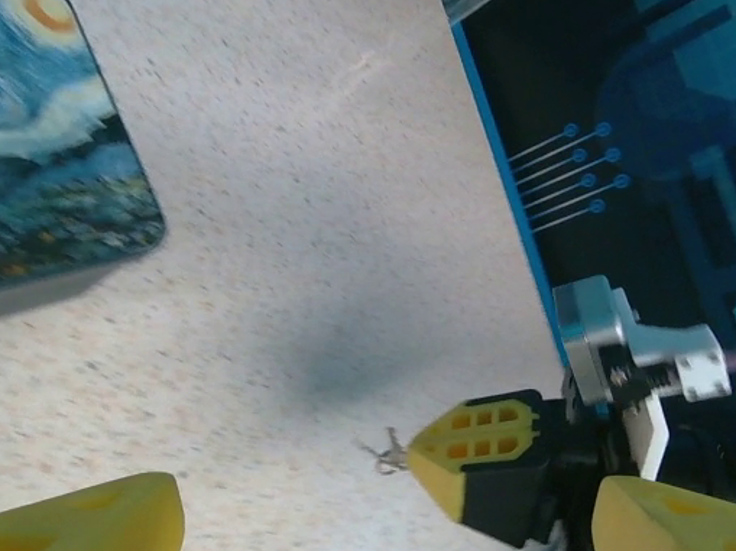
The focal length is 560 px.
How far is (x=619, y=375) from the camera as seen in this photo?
0.207m

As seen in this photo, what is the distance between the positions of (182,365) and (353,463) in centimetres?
14.4

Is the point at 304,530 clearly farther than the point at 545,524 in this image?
Yes

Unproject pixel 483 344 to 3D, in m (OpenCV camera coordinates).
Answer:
(0.120, 0.072, 0.581)

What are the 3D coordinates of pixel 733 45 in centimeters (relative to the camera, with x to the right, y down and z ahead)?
(42.2, -26.5, 64.4)

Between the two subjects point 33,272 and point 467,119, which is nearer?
point 33,272

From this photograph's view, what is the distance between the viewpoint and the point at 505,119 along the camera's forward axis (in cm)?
82.4

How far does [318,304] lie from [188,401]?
0.132 metres

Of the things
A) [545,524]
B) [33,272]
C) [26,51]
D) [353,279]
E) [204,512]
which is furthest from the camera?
[353,279]

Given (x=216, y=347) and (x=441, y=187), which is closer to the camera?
(x=216, y=347)

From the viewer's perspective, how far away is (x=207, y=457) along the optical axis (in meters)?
0.312

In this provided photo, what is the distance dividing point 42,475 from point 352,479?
7.84 inches

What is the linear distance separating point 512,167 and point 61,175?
2.262ft

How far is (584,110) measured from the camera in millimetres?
751

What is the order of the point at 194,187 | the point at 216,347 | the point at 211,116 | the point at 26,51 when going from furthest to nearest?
the point at 211,116
the point at 194,187
the point at 216,347
the point at 26,51

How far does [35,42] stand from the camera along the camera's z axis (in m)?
0.234

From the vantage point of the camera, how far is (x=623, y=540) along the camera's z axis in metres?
0.080

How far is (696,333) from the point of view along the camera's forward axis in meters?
0.206

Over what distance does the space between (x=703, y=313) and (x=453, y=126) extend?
0.380 meters

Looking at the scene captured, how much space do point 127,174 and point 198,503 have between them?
0.575 ft

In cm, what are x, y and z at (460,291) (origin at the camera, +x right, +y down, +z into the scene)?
(9.6, 1.7, 58.1)

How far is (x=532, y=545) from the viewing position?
52.6 centimetres

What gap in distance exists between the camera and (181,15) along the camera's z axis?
0.410 metres
